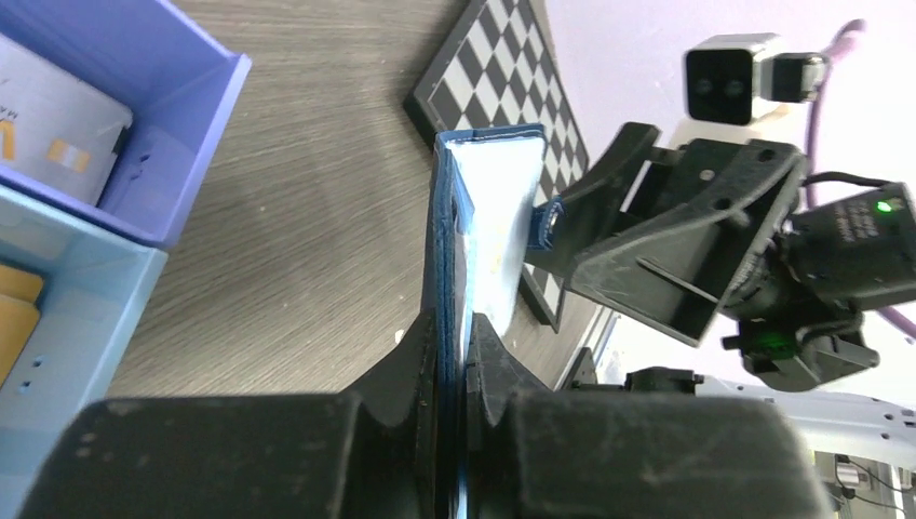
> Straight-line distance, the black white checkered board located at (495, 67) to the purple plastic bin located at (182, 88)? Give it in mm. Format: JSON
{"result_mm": 345}
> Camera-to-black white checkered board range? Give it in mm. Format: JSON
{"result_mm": 463}
